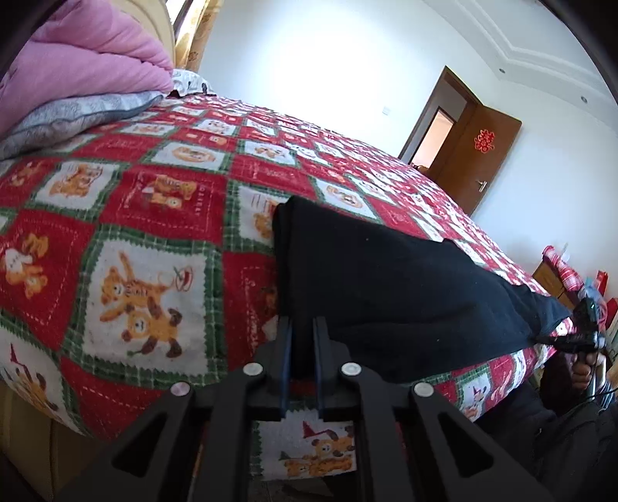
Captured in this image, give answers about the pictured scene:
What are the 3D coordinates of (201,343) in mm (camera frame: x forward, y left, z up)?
(112, 53, -42)

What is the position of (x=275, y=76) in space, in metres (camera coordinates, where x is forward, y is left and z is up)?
(1.720, 0.250, 1.779)

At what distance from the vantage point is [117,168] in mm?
155

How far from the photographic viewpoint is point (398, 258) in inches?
7.25

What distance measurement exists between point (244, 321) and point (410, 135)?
10.008ft

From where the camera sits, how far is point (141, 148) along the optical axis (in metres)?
0.20

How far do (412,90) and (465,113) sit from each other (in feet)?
3.66

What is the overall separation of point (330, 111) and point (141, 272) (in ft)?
8.33

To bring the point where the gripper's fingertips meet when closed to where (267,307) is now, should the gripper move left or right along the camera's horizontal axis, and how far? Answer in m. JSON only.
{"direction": "left", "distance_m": 0.021}

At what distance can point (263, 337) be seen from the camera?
129 mm

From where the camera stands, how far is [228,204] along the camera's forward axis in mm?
181

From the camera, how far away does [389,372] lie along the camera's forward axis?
12.8cm

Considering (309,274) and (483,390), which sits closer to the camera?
(309,274)

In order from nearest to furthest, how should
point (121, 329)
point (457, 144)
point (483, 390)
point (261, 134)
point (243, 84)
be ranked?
1. point (121, 329)
2. point (483, 390)
3. point (261, 134)
4. point (243, 84)
5. point (457, 144)

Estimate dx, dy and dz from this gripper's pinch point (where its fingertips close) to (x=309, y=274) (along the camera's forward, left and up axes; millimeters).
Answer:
(5, -5, 28)

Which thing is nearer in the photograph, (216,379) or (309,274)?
(216,379)

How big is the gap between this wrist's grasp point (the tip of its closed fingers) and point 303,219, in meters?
0.07

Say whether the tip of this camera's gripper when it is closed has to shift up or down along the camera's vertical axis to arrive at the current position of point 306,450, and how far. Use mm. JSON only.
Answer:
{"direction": "down", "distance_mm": 69}

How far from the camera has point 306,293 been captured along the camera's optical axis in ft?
0.42

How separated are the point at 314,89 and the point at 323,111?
0.27m

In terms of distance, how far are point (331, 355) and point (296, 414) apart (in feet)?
0.19

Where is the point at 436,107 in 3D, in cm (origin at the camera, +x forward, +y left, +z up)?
(337.5, -268.1, 311.6)

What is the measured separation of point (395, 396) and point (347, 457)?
0.285 feet

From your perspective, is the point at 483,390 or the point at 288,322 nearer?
the point at 288,322

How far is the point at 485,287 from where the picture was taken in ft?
0.86

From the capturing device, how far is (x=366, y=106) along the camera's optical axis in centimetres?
207.4

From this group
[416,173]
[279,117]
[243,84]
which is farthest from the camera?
[243,84]
